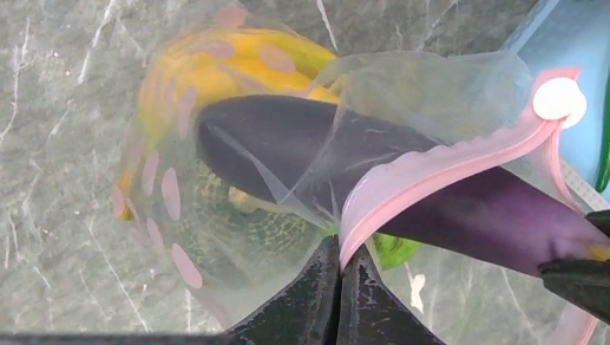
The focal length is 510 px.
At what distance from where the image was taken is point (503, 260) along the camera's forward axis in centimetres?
18.1

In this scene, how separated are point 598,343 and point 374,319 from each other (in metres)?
0.447

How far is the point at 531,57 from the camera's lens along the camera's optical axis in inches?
16.28

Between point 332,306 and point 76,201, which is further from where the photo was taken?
point 76,201

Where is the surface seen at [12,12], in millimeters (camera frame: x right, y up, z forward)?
(-213, 117, 404)

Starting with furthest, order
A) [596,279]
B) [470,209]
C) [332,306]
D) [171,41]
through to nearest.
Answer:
[171,41], [470,209], [596,279], [332,306]

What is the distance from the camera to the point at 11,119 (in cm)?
40.5

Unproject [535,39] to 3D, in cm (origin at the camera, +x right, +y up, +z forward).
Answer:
(19.5, 11.3, 41.3)

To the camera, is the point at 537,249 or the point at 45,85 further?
the point at 45,85

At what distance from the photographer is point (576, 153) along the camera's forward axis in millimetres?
418

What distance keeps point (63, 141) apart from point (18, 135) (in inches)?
1.24

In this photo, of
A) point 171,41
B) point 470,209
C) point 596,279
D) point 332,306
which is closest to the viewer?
point 332,306

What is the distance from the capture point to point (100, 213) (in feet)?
1.342

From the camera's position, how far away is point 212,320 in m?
0.413

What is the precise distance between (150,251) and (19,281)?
10.3cm

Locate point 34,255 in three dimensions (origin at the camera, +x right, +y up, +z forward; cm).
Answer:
(-20.2, -6.3, 40.9)

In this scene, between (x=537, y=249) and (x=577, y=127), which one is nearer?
(x=537, y=249)

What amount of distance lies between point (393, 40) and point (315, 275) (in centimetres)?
33.8

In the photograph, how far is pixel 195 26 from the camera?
0.408 metres

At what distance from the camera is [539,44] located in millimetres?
414

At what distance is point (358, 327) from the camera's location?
0.082m

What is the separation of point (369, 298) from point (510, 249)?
0.102 m

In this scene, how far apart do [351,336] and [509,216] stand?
0.379 feet
